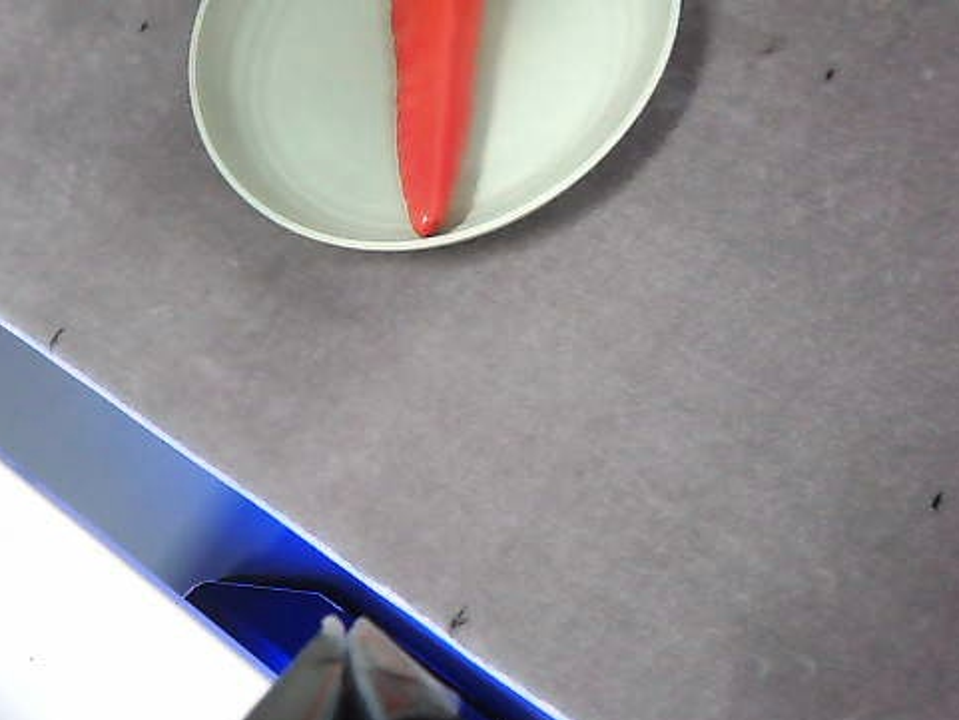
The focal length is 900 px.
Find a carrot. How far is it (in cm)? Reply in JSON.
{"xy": [437, 30], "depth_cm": 36.3}
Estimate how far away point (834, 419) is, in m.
0.311
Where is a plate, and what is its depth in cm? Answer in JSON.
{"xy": [290, 74], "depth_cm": 40.2}
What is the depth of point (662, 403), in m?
0.328
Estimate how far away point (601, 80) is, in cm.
35.5
